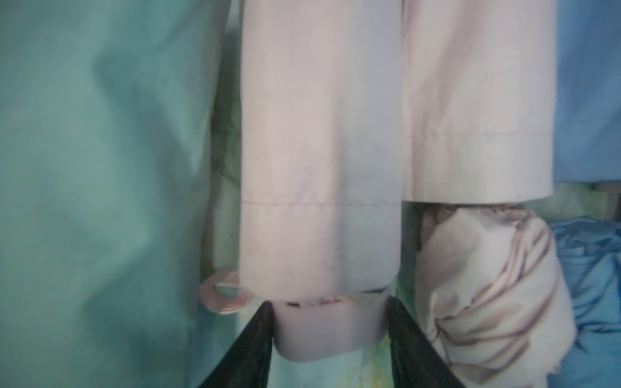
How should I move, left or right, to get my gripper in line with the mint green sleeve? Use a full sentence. From the hand's current position, the mint green sleeve is to the left.
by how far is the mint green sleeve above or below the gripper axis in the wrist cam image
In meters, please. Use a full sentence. On the wrist cam picture, the mint green sleeve is away from where the fingers aim, vertically, by 0.089 m up.
